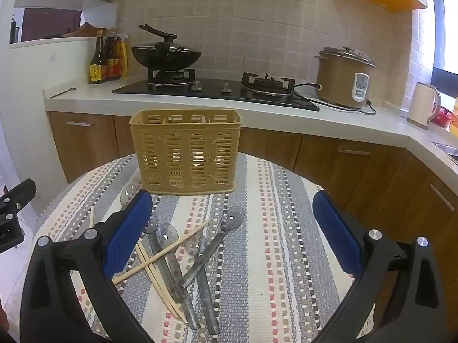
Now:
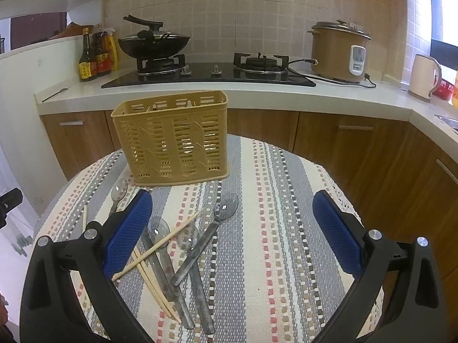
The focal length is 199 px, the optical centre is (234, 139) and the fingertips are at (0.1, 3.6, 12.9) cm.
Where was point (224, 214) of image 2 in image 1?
[230, 224]
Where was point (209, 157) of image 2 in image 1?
[219, 171]
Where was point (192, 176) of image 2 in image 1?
[200, 187]
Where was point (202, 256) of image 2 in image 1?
[208, 262]
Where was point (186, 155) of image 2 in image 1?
[198, 168]
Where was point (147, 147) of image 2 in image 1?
[161, 157]
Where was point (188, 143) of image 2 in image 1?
[200, 156]
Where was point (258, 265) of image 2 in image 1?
[261, 273]
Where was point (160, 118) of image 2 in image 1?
[176, 130]
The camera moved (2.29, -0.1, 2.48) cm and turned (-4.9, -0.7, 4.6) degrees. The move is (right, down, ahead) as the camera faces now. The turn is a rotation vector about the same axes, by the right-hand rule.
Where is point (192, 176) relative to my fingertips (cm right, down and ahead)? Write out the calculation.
In image 1: (200, 187)
Lens distortion: too large to triangulate
Depth by eye ~ 34.3 cm
Right of the camera ~ -7.5 cm
Down from the camera ~ 6.6 cm
From the fingertips = (right, down, depth) - fingertips = (-7.5, 6.6, 34.3) - (0.1, 3.6, 12.9) = (-7.6, 3.0, 21.4) cm
Between the fingers? no
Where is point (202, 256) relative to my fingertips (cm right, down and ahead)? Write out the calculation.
In image 1: (208, 262)
Lens distortion: too large to triangulate
Depth by eye ~ 22.6 cm
Right of the camera ~ -4.2 cm
Down from the camera ~ 15.5 cm
From the fingertips = (right, down, depth) - fingertips = (-4.2, 15.5, 22.6) - (0.1, 3.6, 12.9) = (-4.3, 11.9, 9.7) cm
Between the fingers? no
